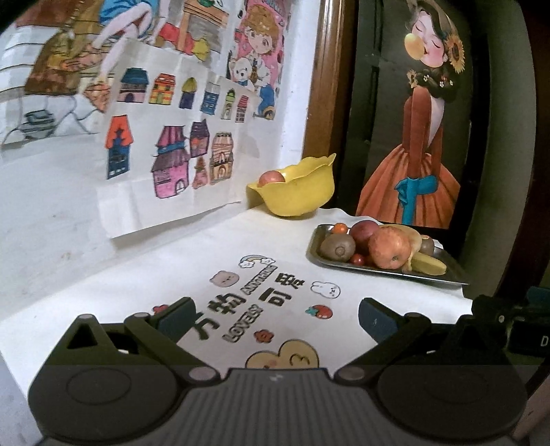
Input: The red apple at pixel [390, 248] is how far from the yellow bowl at pixel [297, 194]?
Output: I'd say 253mm.
Input: The red apple at pixel [390, 248] vs the yellow bowl at pixel [297, 194], which is nearer the lens?
Output: It's the red apple.
Input: Say the depth of the metal tray at pixel [443, 279].
Output: I'd say 356mm.
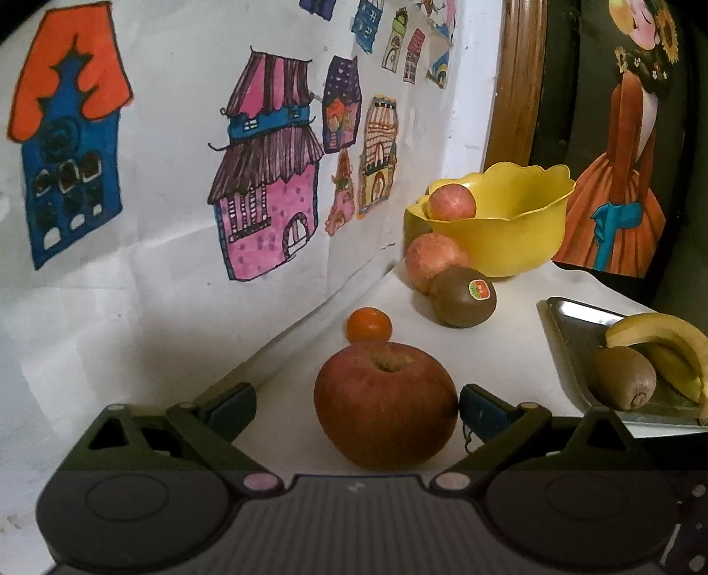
Input: The scalloped yellow plastic bowl at pixel [509, 233] is how far from the fuzzy oval kiwi at pixel [464, 296]?
Output: I'd say 105mm.
Input: The fuzzy oval kiwi at pixel [464, 296] vs the white table at pixel [521, 287], which is nearer the lens?
Output: It's the fuzzy oval kiwi.
Input: Say the depth of the spot at [314, 259].
Output: I'd say 204mm.
